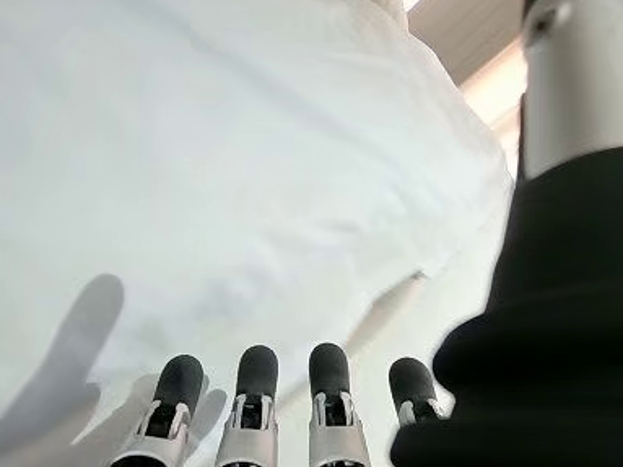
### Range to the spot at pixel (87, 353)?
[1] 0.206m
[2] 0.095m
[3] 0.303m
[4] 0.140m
1

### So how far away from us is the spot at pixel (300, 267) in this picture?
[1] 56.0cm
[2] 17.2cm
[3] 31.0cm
3

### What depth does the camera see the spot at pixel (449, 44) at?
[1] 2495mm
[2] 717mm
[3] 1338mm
1

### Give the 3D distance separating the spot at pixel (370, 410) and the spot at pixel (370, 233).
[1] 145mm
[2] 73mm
1

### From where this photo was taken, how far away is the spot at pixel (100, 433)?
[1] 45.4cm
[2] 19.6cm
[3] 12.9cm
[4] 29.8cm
2

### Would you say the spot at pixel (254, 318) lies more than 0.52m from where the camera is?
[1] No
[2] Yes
1

